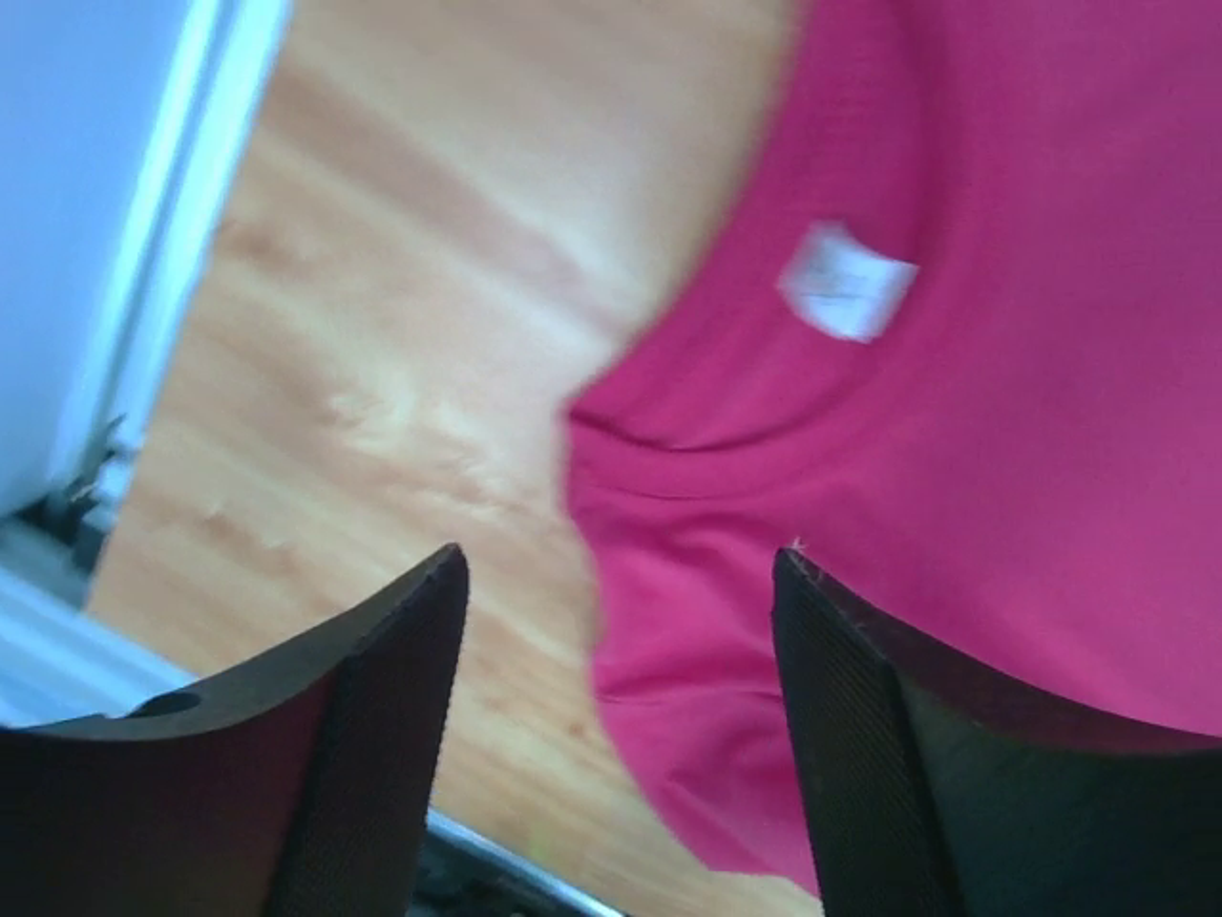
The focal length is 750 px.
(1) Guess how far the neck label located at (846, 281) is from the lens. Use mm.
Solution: 232 millimetres
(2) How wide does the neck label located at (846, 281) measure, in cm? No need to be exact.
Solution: 4 centimetres
